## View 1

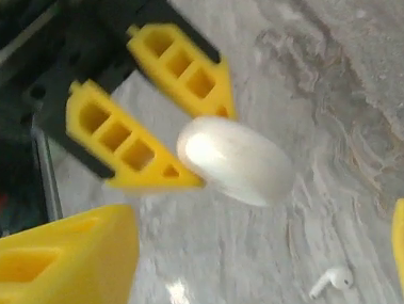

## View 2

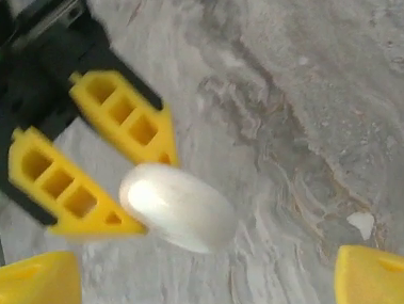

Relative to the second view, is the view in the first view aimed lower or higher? lower
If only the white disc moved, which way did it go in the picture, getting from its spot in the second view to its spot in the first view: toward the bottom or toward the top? toward the top
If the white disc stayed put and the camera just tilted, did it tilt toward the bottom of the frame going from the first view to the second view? no
